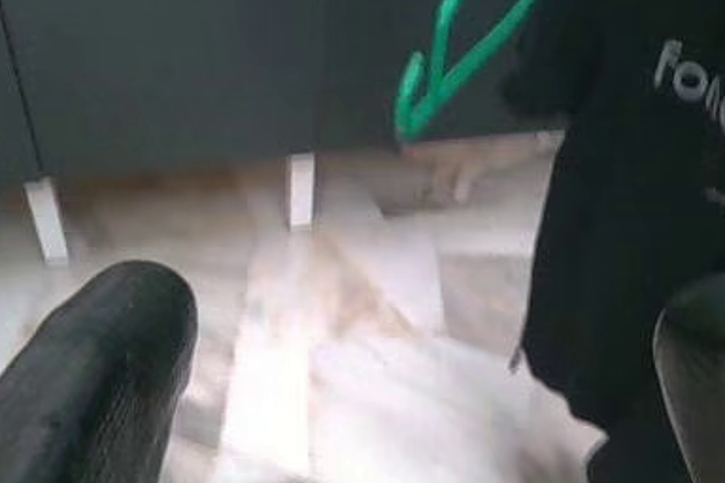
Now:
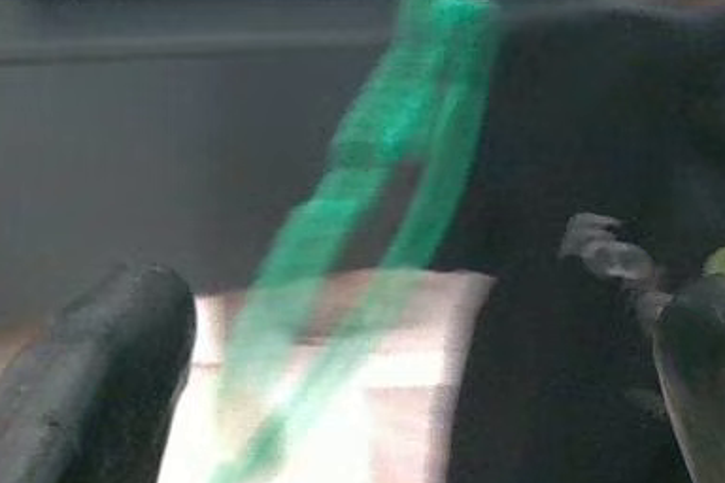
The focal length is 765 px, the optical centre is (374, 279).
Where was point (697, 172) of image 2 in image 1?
out of view
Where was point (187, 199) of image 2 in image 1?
[303, 63]
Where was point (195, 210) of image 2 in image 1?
[309, 74]
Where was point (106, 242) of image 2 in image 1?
[233, 100]
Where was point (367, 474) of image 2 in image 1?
[449, 323]
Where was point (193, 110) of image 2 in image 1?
out of view
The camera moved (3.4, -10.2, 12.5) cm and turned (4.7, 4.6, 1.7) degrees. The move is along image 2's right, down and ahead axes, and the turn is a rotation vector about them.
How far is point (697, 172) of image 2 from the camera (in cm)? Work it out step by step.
Same point in image 1: out of view, so can't triangulate
Depth by eye: about 39.0 cm
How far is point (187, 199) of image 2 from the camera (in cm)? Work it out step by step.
Same point in image 1: (303, 63)
Lens distortion: small
Corrected for the turn = (303, 63) rotated by (-4.7, -4.6, -1.7) degrees = (237, 130)
Parallax in y = 130 - 199 = -69 px
Pixels from centre = 130 - 279 = -149 px
Depth = (focal length * move down - pixels from centre * move ahead) / parallax = (765 * (-10.2) - (-149) * 12.5) / (-69) = (-7803 - (-1862.5)) / (-69) = -5940.5 / (-69) = 86.1 cm
